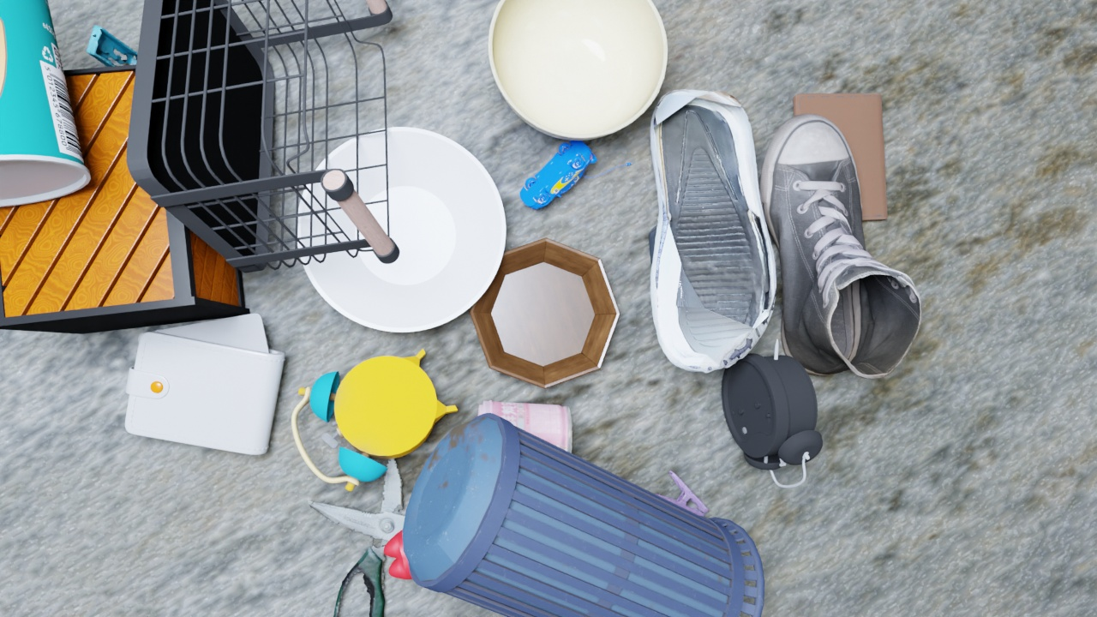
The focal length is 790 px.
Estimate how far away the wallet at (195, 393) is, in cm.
65.5
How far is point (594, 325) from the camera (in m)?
0.68
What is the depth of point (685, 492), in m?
0.70
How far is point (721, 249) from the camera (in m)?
0.66
